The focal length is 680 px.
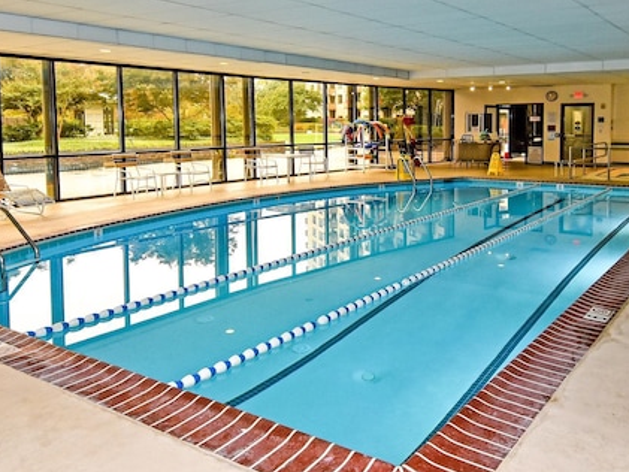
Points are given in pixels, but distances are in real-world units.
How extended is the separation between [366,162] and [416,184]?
3338 millimetres

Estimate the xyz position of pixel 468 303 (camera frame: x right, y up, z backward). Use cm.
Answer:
(128, -57, -572)

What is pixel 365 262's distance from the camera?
7193 mm

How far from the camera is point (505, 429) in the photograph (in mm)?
2803

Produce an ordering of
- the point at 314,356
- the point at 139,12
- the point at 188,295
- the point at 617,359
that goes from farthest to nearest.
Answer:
the point at 139,12, the point at 188,295, the point at 314,356, the point at 617,359

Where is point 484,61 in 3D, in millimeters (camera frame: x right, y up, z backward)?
(3118, 3191, -12528)

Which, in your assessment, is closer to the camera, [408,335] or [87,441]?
[87,441]

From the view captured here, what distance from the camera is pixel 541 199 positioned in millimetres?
12161

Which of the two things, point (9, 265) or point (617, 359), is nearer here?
point (617, 359)

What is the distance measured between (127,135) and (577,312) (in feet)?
30.2

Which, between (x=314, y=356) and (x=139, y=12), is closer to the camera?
(x=314, y=356)

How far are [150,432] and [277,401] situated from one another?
1.23 metres

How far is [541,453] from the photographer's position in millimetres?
2558

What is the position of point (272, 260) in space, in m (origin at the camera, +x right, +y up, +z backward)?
(-0.44, -0.26, -7.12)

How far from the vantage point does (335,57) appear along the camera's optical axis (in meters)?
11.9

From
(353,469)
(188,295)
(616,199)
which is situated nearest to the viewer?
(353,469)

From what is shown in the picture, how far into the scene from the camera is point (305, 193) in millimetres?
12237

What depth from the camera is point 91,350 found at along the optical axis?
183 inches

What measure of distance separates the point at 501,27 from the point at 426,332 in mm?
4886

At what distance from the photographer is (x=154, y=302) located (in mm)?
5647

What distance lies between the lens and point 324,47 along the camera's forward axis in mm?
10247

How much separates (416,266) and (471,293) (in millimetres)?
1011

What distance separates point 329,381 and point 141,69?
9124mm
